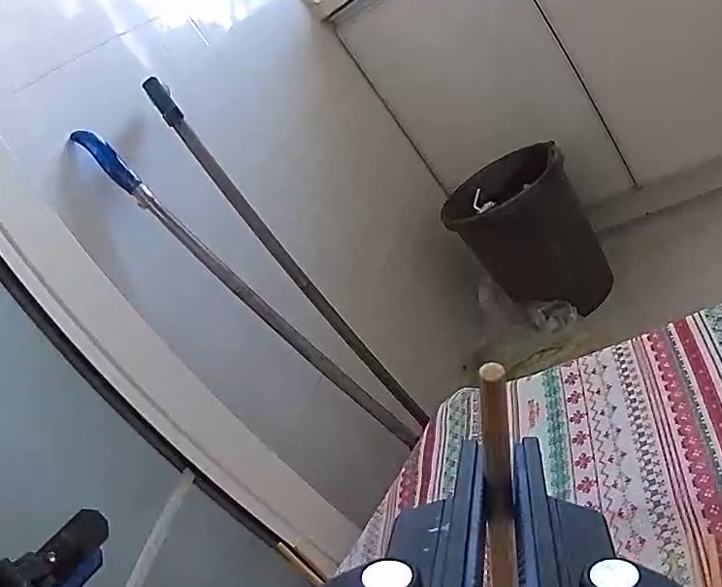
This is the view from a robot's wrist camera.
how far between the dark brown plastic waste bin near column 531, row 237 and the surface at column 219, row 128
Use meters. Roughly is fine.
0.56 m

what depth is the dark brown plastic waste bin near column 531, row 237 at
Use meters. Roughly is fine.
1.01 m

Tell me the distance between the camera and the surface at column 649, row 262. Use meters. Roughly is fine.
1.09 m

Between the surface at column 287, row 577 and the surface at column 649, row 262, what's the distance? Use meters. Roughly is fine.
0.90 m

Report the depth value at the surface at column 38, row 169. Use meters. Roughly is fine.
0.63 m

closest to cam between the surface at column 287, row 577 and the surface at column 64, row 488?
The surface at column 64, row 488

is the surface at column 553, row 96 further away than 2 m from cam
No

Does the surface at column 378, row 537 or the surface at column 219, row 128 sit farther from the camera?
The surface at column 219, row 128

